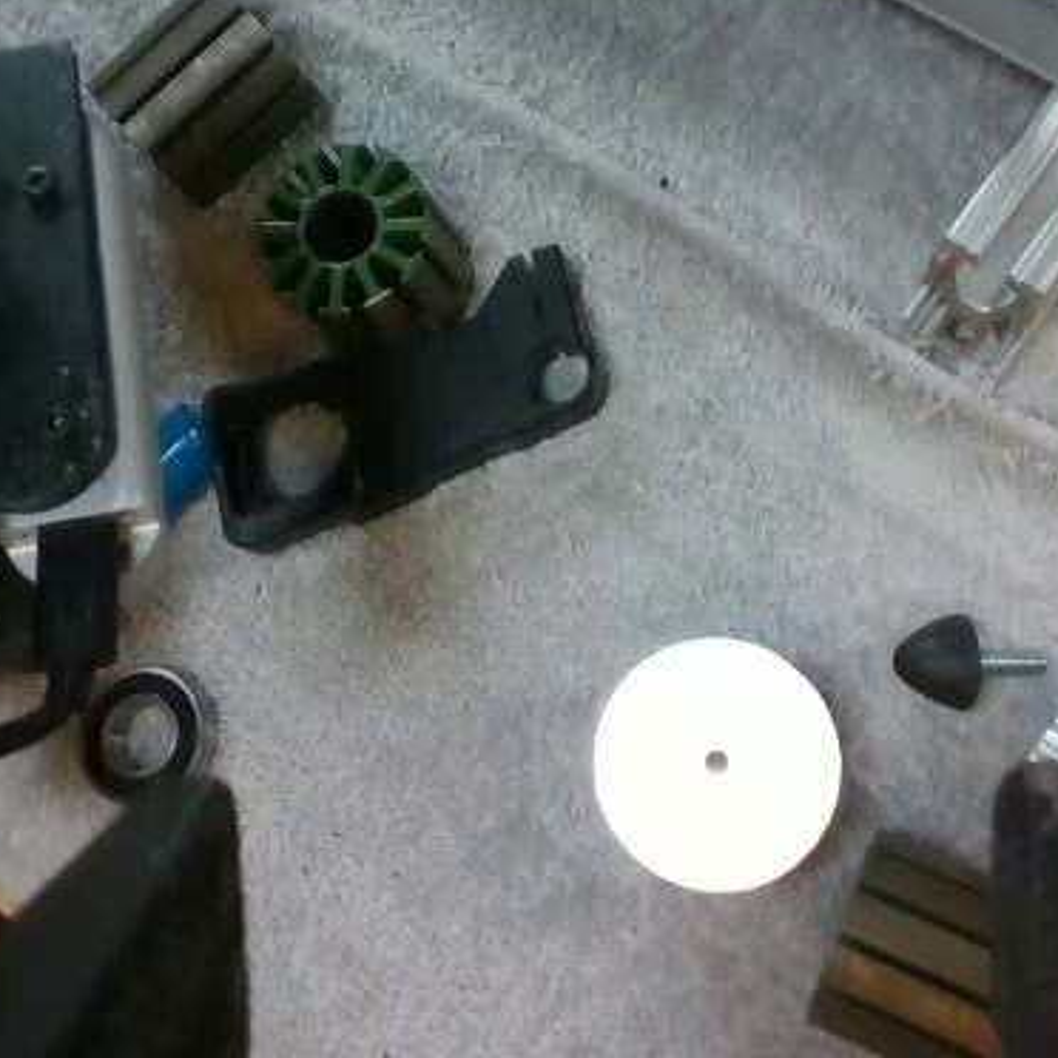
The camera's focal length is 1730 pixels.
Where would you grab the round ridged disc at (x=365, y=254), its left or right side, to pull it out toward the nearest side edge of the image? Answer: Left.
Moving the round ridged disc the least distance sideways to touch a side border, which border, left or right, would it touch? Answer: Left.
